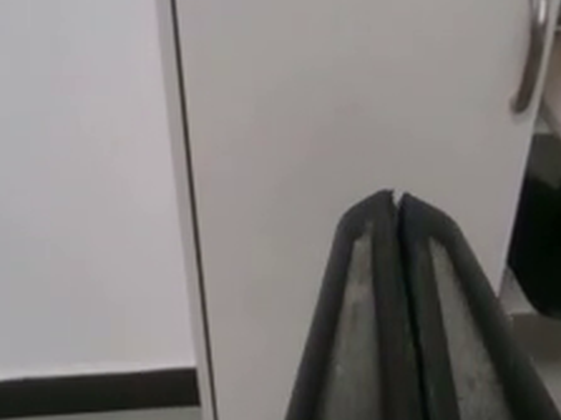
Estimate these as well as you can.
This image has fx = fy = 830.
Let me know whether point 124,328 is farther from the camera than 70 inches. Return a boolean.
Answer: false
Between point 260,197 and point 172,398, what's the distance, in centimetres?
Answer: 57.0 centimetres
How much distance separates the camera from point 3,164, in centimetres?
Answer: 83.2 centimetres
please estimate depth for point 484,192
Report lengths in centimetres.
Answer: 56.8 centimetres
